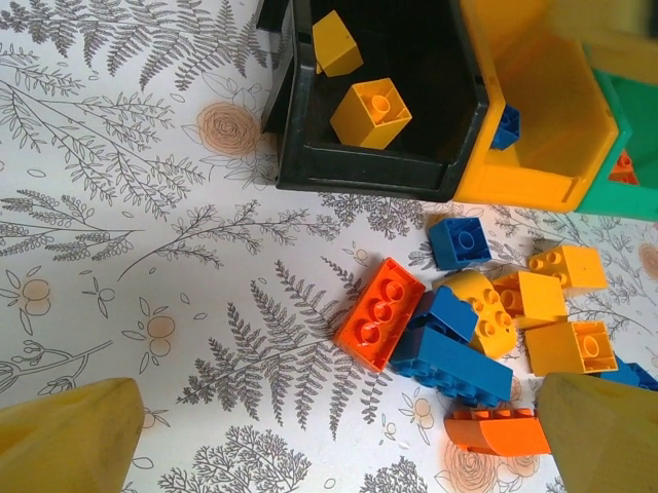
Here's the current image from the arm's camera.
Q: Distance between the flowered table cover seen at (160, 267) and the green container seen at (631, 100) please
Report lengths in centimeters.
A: 44.2 centimeters
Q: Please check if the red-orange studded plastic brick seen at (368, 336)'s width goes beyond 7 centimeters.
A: Nope
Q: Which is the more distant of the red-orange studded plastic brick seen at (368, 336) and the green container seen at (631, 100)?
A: The green container
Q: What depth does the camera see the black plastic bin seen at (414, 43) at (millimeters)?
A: 296 millimeters
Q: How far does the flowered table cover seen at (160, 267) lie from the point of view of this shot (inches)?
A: 8.3 inches
